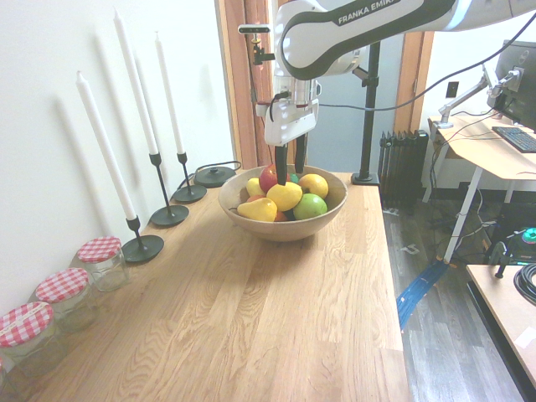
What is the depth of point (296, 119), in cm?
68.8
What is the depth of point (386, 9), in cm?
44.6
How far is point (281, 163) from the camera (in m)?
0.703
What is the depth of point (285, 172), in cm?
71.2
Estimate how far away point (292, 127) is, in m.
0.678
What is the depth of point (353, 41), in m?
0.478
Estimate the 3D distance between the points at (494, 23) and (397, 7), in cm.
13.9
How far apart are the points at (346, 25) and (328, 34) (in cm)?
2.7
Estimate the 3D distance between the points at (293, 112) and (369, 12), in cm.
24.7
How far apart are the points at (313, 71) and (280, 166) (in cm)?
22.8
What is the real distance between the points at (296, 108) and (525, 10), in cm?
37.2
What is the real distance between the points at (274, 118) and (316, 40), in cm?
16.7
